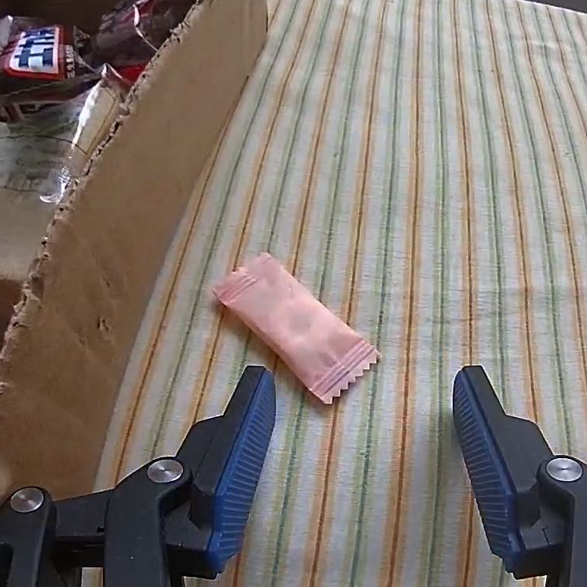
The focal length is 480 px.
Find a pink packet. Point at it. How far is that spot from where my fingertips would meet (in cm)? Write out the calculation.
Where the fingertips would meet: at (363, 378), depth ~ 13.1 cm
Pink packet: at (318, 346), depth ~ 13.0 cm
Ahead = object depth - fingertip depth = 13.0 - 13.1 = -0.1 cm
Right of the fingertips ~ -1.2 cm
Down from the fingertips ~ -0.9 cm
Distance = sqrt(ahead**2 + right**2 + down**2) = sqrt((-0.1)**2 + (-1.2)**2 + (-0.9)**2) = 1.5 cm
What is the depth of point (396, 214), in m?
0.160
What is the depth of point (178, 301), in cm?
13.7
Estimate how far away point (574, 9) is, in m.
0.626
